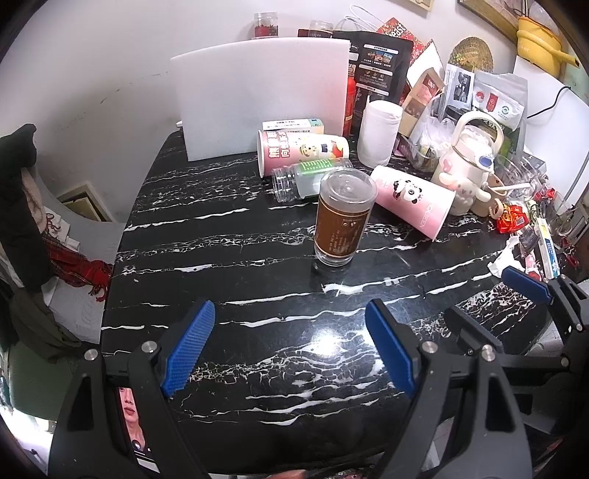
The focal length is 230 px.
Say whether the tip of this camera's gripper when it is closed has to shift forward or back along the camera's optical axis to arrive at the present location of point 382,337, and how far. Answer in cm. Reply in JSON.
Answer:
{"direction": "back", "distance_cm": 3.9}

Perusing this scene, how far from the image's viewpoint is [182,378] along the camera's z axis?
0.227 feet

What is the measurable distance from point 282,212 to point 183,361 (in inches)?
11.90

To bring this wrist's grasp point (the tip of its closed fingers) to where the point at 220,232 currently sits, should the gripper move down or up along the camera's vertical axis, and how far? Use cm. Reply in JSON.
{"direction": "up", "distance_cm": 4.0}

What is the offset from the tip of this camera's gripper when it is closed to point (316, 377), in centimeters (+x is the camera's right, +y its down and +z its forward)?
(2.8, 12.0, 8.3)

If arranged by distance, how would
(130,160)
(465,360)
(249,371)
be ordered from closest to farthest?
(465,360) → (249,371) → (130,160)

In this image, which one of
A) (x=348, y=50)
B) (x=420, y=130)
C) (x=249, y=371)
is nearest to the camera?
(x=249, y=371)

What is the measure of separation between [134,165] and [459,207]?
3.093 ft

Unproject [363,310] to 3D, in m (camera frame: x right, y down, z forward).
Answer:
(0.091, 0.092, 0.260)

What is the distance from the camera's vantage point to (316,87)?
37.5 centimetres

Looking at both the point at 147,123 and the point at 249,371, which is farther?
the point at 147,123

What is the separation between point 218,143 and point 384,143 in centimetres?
34.7

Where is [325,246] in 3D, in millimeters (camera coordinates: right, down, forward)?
(42, 13, 271)

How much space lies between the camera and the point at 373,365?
217 millimetres

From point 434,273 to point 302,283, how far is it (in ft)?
0.66

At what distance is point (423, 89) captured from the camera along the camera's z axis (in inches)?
13.81

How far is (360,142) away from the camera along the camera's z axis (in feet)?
1.42

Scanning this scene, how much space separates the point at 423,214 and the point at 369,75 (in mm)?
351

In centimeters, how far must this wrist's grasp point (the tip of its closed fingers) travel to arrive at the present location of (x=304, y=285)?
15.7

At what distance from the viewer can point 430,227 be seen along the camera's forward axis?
0.28 metres

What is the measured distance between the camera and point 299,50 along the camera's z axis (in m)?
0.31

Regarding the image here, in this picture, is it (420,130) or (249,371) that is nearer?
(249,371)

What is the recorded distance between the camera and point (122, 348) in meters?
0.22

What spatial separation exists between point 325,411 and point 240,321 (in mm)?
146

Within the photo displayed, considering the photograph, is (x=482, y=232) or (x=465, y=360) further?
(x=482, y=232)

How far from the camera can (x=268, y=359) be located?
0.743 ft

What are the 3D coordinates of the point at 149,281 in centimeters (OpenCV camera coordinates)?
(-20.9, 6.7, 28.3)
